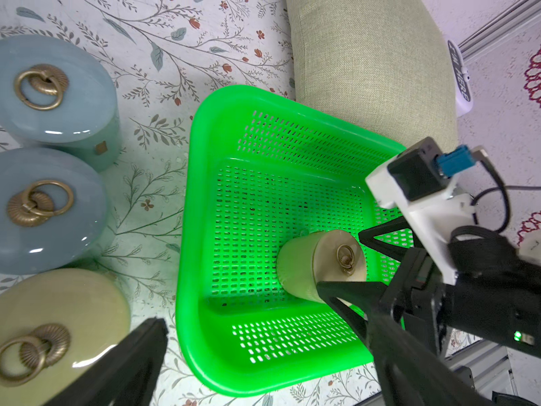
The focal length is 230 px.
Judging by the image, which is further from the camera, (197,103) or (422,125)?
(422,125)

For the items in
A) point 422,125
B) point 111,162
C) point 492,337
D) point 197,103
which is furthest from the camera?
point 422,125

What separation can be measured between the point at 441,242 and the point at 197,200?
0.603 ft

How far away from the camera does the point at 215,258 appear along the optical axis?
277 mm

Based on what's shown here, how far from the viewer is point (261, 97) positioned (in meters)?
0.243

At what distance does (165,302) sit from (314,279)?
16.2 centimetres

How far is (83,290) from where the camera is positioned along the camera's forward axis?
6.07 inches

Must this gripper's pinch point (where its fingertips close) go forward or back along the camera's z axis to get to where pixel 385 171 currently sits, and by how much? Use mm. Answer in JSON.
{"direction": "forward", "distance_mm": 65}

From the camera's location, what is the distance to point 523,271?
0.466 feet

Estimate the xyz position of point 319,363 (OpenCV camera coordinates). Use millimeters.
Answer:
(46, 141, 213)

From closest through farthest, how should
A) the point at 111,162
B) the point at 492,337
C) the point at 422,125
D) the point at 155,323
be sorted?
the point at 155,323 < the point at 492,337 < the point at 111,162 < the point at 422,125

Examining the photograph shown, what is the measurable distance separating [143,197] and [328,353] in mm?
249

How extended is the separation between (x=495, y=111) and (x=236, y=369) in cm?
87.6

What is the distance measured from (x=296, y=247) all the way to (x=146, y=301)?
0.563 ft

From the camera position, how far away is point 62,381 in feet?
0.447

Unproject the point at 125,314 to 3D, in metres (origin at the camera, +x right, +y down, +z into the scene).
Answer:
(-0.103, 0.074, 0.164)

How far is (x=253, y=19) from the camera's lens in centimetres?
39.0

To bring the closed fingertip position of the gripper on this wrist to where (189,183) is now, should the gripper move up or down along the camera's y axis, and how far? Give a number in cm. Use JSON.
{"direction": "up", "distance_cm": 6.5}

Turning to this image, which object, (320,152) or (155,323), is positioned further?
(320,152)

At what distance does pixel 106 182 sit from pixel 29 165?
9.5 cm

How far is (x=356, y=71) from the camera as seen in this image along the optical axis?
307 millimetres

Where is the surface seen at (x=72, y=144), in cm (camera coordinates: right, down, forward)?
(-15.0, -4.2, 17.5)

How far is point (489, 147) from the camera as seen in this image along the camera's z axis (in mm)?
634

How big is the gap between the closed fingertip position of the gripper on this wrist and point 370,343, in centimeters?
4.4

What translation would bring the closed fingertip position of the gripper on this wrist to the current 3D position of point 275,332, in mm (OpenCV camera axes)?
(4, 84, 156)

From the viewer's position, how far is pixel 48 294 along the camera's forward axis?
14.4cm

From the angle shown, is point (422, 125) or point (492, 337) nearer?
point (492, 337)
